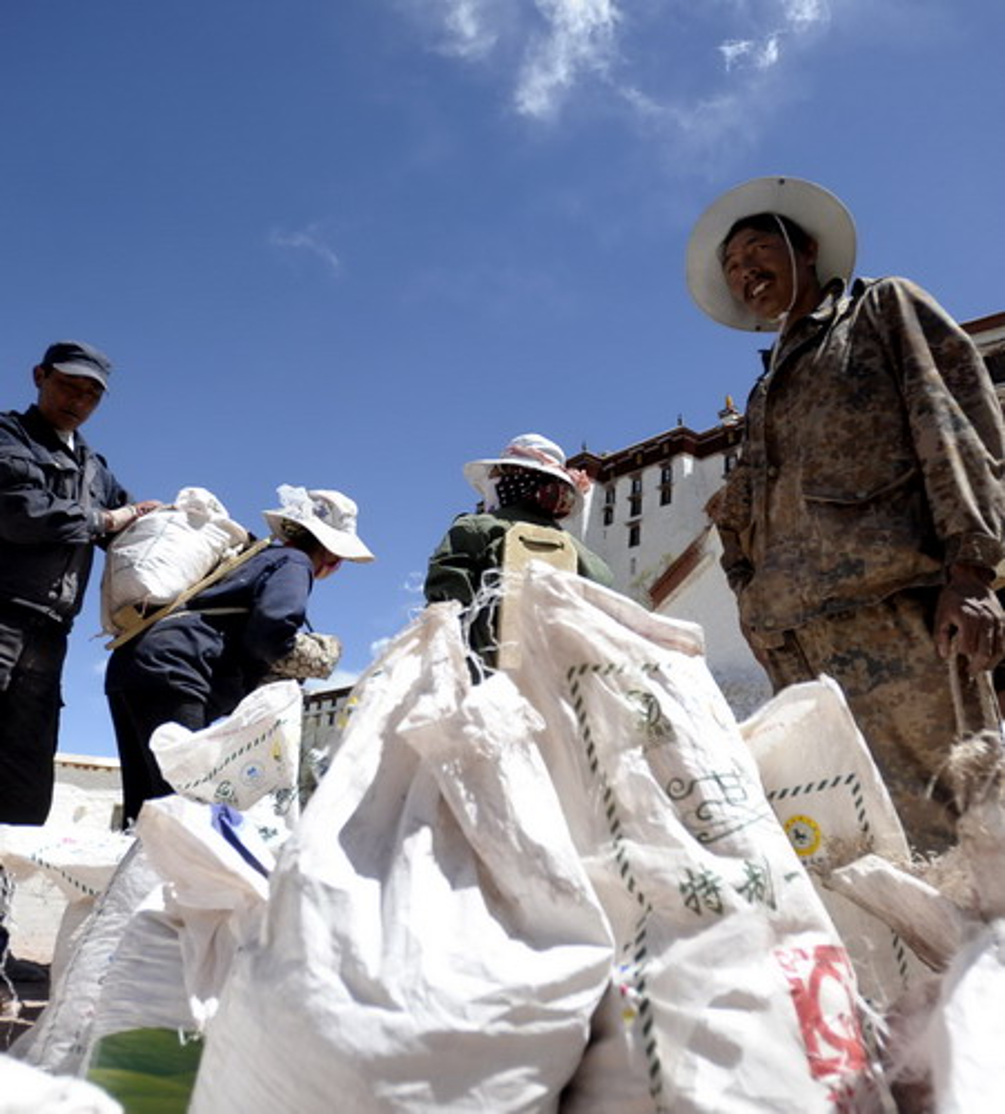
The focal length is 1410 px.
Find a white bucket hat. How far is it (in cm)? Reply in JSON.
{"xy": [752, 203], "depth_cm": 349.3}
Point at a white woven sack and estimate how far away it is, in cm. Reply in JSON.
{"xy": [834, 816], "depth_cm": 229.0}
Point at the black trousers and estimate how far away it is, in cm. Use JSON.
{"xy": [139, 734], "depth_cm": 363.7}
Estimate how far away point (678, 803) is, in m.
2.078
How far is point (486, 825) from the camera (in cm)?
202.6
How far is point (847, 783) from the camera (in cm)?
228.8
